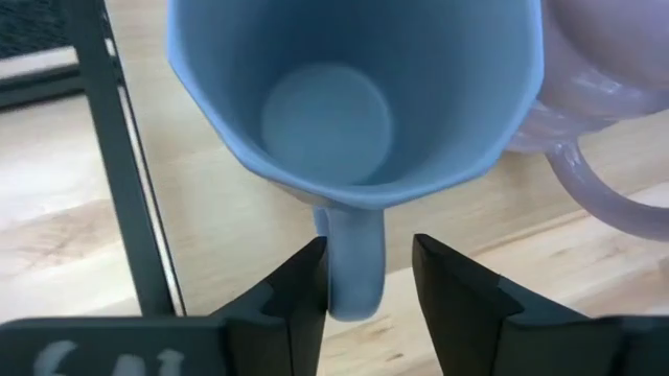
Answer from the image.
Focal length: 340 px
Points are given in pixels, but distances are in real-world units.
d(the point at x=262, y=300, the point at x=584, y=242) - 16 inches
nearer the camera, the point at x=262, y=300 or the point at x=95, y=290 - the point at x=262, y=300
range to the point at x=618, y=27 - 3 inches
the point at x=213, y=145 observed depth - 6 inches
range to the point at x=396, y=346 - 12 inches
